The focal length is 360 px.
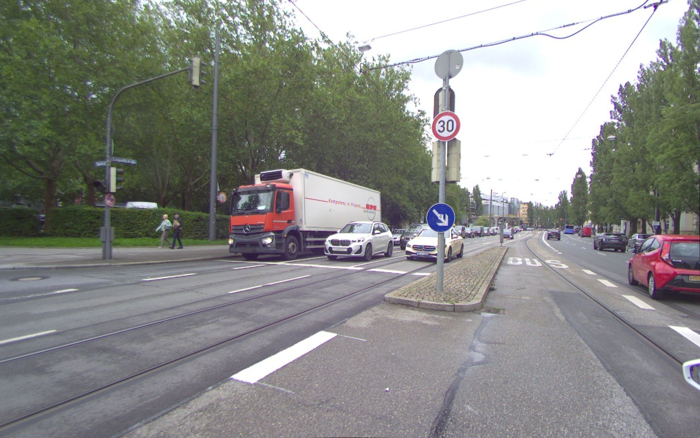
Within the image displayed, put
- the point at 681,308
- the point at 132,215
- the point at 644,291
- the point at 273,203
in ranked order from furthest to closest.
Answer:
the point at 132,215
the point at 273,203
the point at 644,291
the point at 681,308

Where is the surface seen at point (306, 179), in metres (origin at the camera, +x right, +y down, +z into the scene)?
(-2.05, -1.82, 15.94)

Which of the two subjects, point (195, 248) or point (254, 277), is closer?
point (254, 277)

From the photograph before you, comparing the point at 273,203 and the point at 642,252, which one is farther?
the point at 273,203

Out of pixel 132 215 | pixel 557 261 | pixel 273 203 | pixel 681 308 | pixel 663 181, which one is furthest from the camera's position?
pixel 663 181

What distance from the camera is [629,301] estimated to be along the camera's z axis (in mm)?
7259

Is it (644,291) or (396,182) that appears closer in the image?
(644,291)

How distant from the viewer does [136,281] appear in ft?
25.8

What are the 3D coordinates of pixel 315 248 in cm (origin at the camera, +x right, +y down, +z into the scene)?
(-209, 142, 2019)

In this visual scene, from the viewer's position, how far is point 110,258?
11950 mm

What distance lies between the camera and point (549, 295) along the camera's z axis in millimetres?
7779

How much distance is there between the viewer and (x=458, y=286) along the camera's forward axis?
24.7 feet

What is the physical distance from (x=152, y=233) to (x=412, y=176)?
144 ft

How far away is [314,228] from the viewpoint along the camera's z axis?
17948 millimetres

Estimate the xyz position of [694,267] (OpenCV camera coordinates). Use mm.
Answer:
(7061, 916, 7419)

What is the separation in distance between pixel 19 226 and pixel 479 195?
83.8 feet

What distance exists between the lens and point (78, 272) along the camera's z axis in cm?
899

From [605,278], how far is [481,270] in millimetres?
3673

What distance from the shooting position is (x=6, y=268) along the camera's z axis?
31.3 feet

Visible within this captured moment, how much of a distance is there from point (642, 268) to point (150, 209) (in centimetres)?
2302

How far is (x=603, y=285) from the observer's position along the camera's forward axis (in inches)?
363

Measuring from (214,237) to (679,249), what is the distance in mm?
20329

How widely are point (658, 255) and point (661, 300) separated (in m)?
0.94
